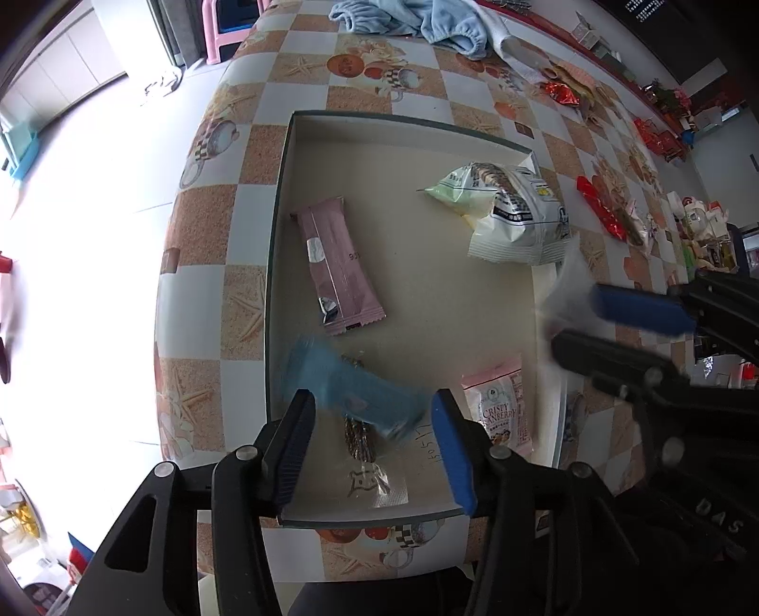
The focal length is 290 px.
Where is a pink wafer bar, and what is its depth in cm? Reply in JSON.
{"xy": [349, 304], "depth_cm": 18.2}
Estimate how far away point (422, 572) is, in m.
0.18
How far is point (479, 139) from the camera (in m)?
0.20
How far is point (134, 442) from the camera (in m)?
0.42
